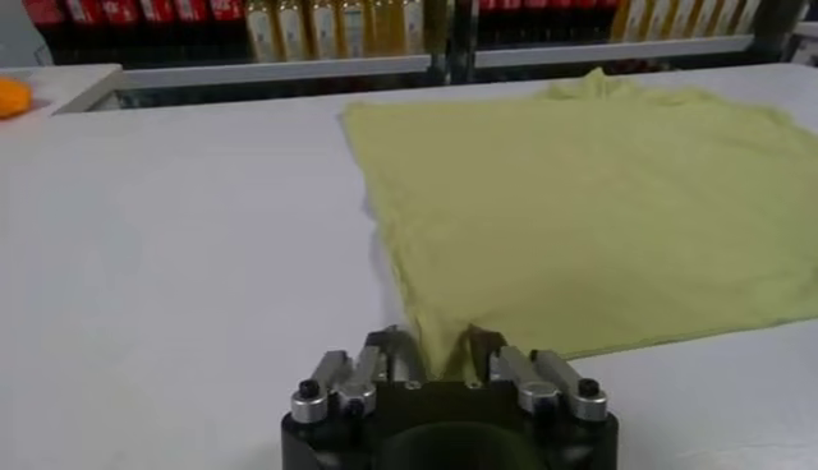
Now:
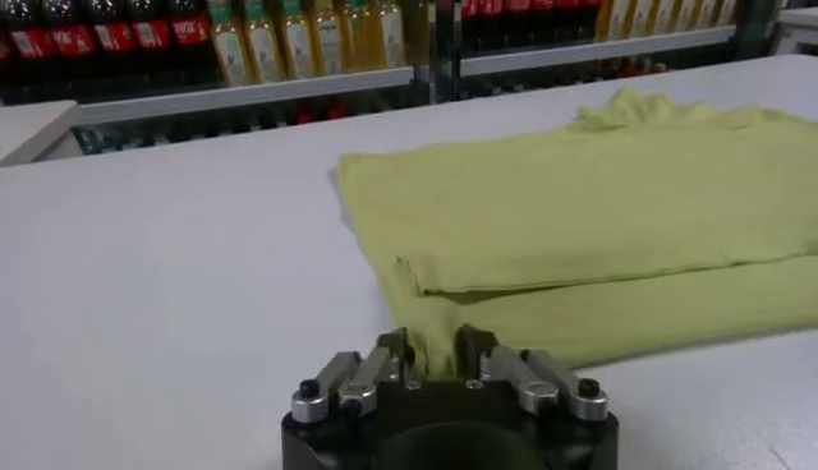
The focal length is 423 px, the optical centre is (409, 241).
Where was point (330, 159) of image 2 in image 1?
[338, 125]
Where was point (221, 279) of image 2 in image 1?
[237, 208]
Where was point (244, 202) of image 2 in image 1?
[261, 154]
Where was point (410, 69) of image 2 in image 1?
[428, 57]
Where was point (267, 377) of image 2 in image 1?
[267, 276]
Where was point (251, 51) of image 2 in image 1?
[279, 31]
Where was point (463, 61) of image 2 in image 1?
[478, 53]
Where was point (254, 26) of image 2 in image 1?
[284, 7]
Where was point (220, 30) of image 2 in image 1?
[253, 8]
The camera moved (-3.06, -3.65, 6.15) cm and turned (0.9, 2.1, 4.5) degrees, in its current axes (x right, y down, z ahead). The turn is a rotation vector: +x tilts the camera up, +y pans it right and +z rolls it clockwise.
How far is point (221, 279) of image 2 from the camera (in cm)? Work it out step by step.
Match in image 1: (237, 208)
Lens distortion: small
With the camera's turn undone = (237, 208) rotated by (-0.9, -2.1, -4.5) degrees = (217, 229)
Disparity in y = 229 - 279 = -50 px
Pixels from centre = 229 - 241 = -12 px
Depth = (focal length × move down - pixels from centre × move ahead) / disparity = (423 × (-3.65) - (-12) × 6.15) / (-50) = (-1543.95 - (-73.8)) / (-50) = -1470.15 / (-50) = 29.4 cm
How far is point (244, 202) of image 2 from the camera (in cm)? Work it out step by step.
Match in image 1: (261, 154)
Lens distortion: small
With the camera's turn undone = (261, 154) rotated by (-0.9, -2.1, -4.5) degrees = (238, 172)
Disparity in y = 172 - 202 = -30 px
Pixels from centre = 172 - 241 = -69 px
Depth = (focal length × move down - pixels from centre × move ahead) / disparity = (423 × (-3.65) - (-69) × 6.15) / (-30) = (-1543.95 - (-424.35)) / (-30) = -1119.6 / (-30) = 37.3 cm
